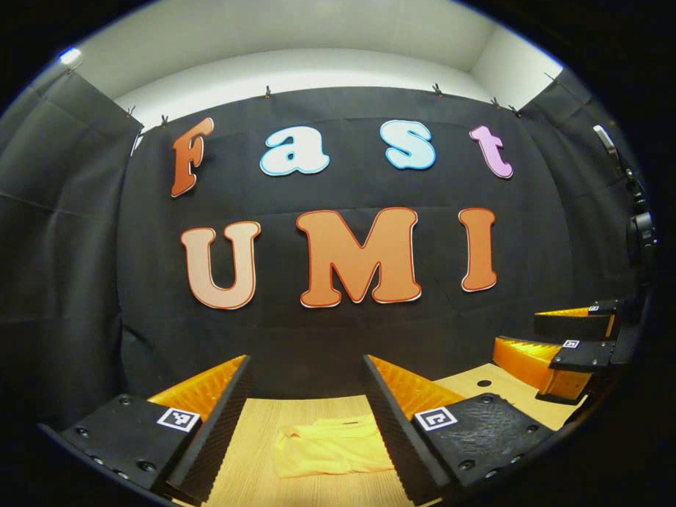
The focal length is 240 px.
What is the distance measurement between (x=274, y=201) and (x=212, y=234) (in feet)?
0.794

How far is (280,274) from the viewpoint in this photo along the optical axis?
2.267 feet

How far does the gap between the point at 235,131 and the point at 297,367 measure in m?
1.009

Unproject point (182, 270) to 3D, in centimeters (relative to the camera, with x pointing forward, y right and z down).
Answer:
(68.6, -53.8, 6.7)

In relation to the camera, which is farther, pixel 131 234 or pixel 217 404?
pixel 131 234

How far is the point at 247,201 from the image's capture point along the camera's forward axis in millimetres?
715

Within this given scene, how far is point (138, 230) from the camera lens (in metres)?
0.655

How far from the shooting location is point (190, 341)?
25.59 inches

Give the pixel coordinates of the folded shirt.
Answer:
(335, 447)

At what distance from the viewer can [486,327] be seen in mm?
680

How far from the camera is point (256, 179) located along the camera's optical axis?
0.723 metres

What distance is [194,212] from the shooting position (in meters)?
0.708

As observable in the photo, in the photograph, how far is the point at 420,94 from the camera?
0.769 meters

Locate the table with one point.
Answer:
(261, 472)

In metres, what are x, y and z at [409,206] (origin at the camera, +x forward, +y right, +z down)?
(0.729, 0.235, -0.171)

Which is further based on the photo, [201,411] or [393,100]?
[393,100]

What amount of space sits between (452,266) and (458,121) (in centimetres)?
69.5

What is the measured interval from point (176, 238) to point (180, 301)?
26.0 centimetres
